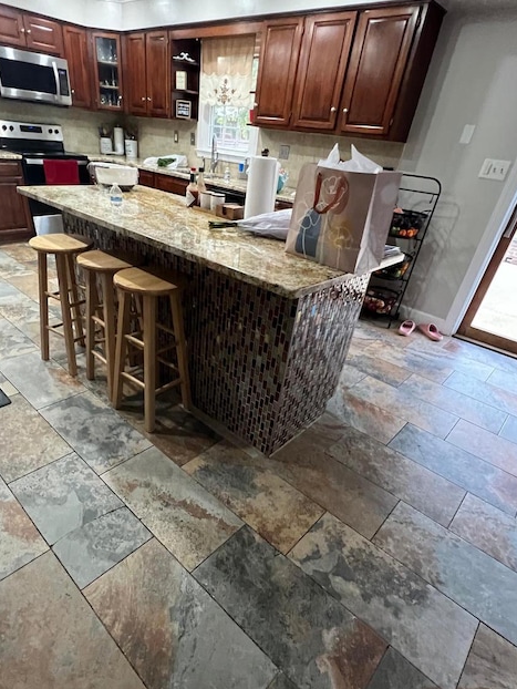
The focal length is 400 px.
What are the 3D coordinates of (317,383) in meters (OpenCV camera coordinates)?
(0.30, 0.22, 2.09)

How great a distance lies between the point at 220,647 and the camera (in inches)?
44.5

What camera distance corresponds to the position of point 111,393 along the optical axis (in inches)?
84.9

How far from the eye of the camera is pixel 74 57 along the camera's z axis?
15.9 feet

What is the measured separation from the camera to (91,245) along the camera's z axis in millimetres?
2315

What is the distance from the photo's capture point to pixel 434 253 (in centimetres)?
362

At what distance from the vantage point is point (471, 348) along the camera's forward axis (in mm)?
3533

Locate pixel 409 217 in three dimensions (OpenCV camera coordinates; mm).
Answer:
(1207, -1007, 3490)

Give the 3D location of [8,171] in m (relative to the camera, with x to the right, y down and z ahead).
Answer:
(-2.72, -1.85, 4.28)

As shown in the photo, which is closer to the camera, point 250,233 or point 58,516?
point 58,516

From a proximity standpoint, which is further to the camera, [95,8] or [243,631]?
[95,8]

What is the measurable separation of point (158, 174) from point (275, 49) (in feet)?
5.70

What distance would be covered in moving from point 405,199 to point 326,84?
44.8 inches

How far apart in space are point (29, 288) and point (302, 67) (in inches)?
118

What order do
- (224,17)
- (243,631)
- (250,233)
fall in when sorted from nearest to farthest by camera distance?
(243,631) < (250,233) < (224,17)

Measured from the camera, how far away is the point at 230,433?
2051 millimetres

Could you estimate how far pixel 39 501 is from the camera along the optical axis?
1.50 meters

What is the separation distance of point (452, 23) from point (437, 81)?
336mm

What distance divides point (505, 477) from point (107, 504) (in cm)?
195

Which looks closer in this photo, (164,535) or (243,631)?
(243,631)

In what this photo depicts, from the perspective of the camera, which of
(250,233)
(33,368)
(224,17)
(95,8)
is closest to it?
(250,233)

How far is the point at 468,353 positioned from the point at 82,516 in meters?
3.16

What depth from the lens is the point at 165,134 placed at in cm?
533
